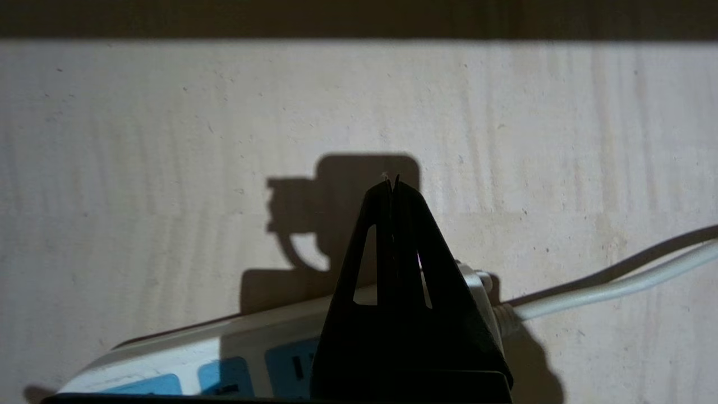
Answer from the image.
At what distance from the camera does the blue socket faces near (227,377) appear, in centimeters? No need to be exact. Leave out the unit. 14
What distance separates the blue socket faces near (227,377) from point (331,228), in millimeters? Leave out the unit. 72
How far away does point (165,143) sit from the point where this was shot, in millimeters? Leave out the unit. 170
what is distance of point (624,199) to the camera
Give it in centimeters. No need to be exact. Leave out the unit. 17
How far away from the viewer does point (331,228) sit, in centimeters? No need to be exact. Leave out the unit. 17
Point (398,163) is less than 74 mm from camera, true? nope
